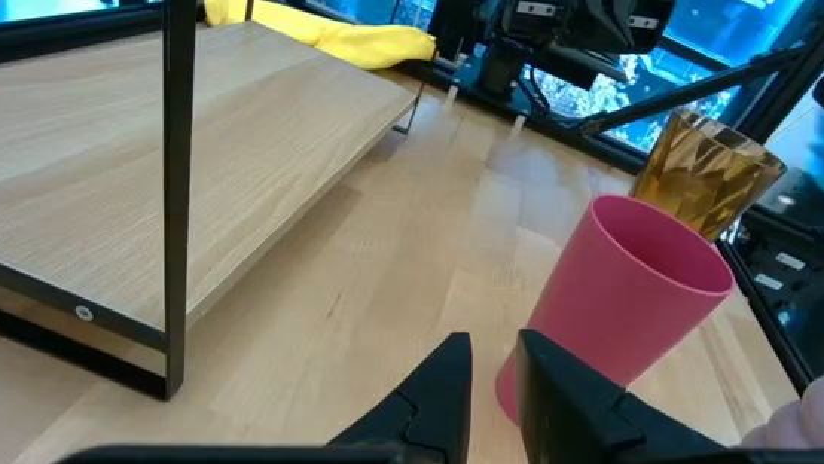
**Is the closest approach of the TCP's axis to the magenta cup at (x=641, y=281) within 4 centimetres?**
nope

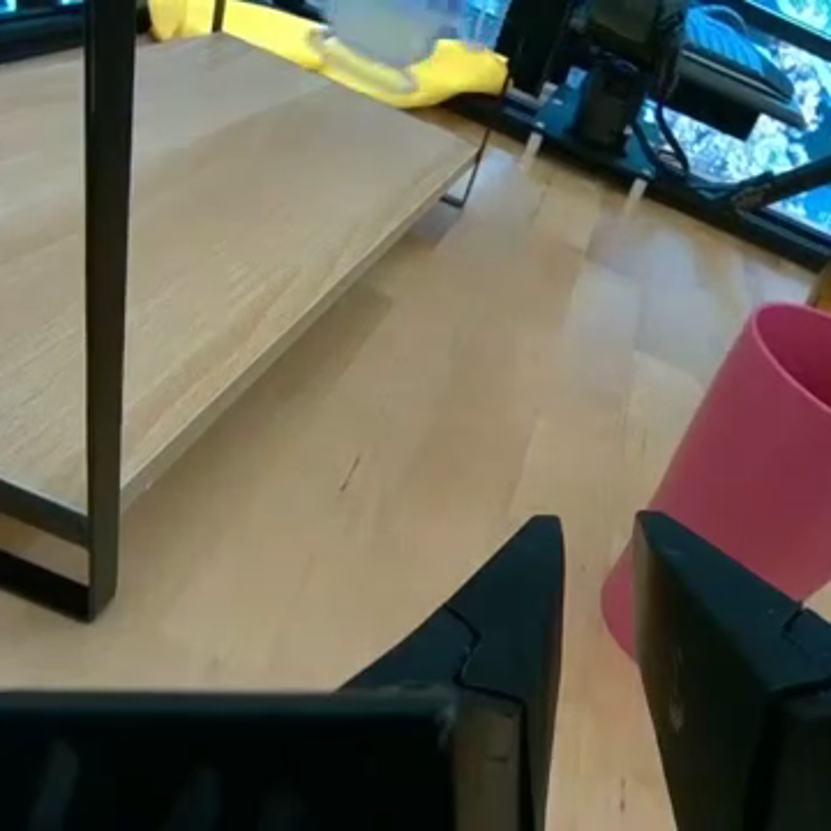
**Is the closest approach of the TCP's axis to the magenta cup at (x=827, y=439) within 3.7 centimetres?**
nope

